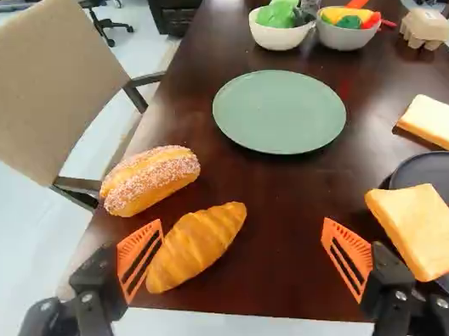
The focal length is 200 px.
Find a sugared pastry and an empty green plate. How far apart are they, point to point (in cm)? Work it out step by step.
Sugared pastry: at (150, 182), depth ≈ 25.7 cm
Empty green plate: at (280, 113), depth ≈ 39.3 cm
Gap in the image plane ≈ 23.2 cm
Depth gap = 39.3 - 25.7 = 13.6 cm
Total distance = sqrt(gap in the image plane^2 + depth gap^2) = sqrt(23.2^2 + 13.6^2) = 26.9 cm
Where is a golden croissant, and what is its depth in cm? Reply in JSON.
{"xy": [196, 245], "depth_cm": 22.0}
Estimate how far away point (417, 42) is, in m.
0.543
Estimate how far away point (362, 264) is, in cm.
12.2
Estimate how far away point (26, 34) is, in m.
0.421
